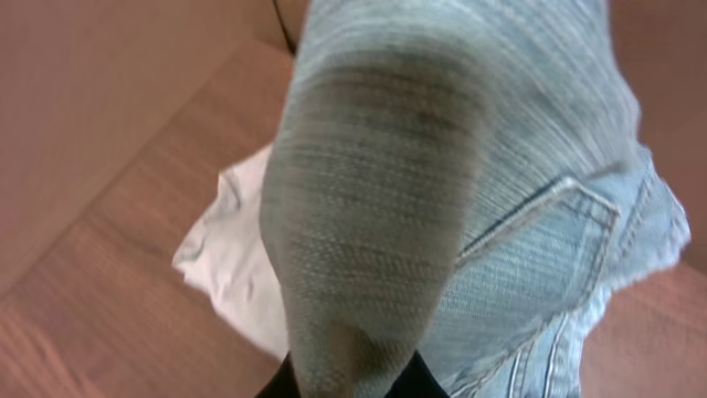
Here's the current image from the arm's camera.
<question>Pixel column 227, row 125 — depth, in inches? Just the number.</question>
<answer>15.7</answer>
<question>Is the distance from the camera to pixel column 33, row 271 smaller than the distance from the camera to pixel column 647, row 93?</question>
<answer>no</answer>
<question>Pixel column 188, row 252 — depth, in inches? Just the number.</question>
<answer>12.4</answer>
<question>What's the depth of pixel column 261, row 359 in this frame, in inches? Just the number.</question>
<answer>12.2</answer>
